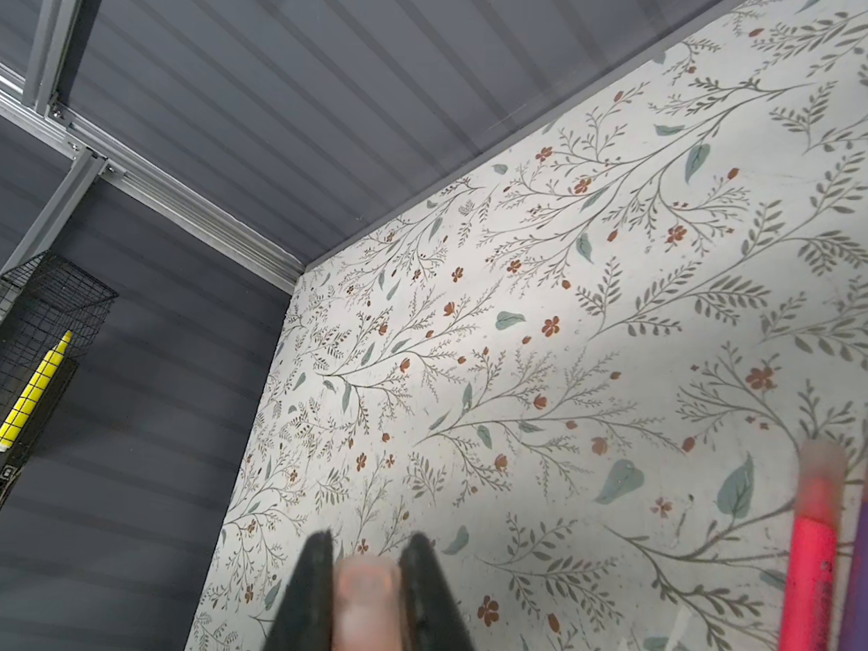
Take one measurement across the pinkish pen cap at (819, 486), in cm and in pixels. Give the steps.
True size ≈ 3.6 cm
Edges: (815, 519), (825, 438)
Size in the image = √((825 - 815)² + (519 - 438)²) = 82 px
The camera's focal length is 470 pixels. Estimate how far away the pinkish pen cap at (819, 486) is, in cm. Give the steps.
Depth = focal length · true size / size in the image = 470 · 3.6 / 82 = 20.6 cm
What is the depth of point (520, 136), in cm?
53.5
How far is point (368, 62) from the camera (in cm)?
54.1
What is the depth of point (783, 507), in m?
0.230
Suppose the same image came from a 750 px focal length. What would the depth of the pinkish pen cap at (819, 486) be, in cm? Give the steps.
Depth = focal length · true size / size in the image = 750 · 3.6 / 82 = 32.9 cm
